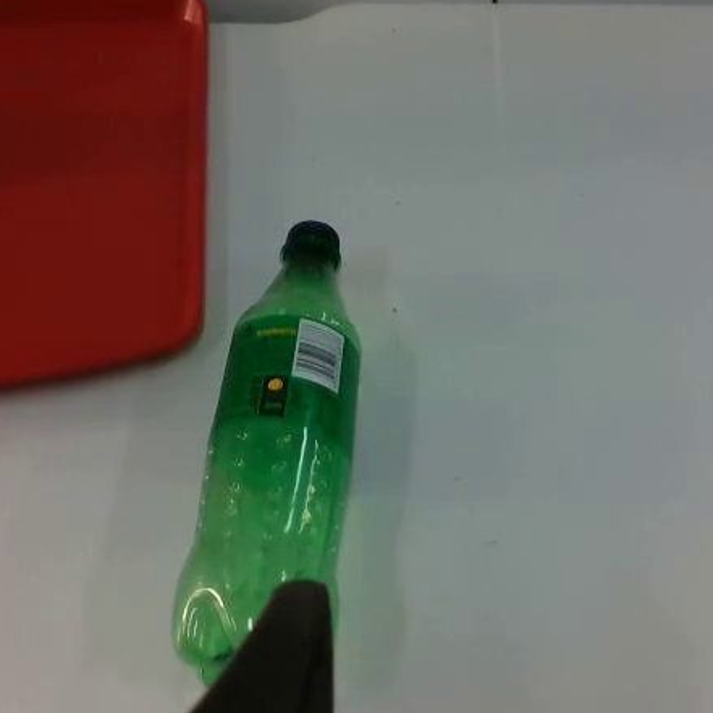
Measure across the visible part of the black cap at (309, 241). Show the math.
True size ≈ 2.7 cm
Opposite edges: (287, 238), (338, 246)
Size in the image = √((338 - 287)² + (246 - 238)²) = 52 px
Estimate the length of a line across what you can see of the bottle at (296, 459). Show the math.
True size ≈ 6.1 cm
Opposite edges: (209, 441), (349, 471)
Size in the image = √((349 - 209)² + (471 - 441)²) = 143 px
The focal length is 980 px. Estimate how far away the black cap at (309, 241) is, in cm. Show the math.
Distance = focal length × true size / size in the image = 980 × 2.7 / 52 = 50.9 cm
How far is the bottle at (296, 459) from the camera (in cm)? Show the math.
Distance = focal length × true size / size in the image = 980 × 6.1 / 143 = 41.8 cm
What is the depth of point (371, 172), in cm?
60.3
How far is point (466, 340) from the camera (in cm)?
51.7
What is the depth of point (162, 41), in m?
0.686
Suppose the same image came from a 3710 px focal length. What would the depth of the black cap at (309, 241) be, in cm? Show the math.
Distance = focal length × true size / size in the image = 3710 × 2.7 / 52 = 192.6 cm
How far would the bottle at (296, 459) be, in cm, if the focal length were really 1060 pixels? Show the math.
Distance = focal length × true size / size in the image = 1060 × 6.1 / 143 = 45.2 cm
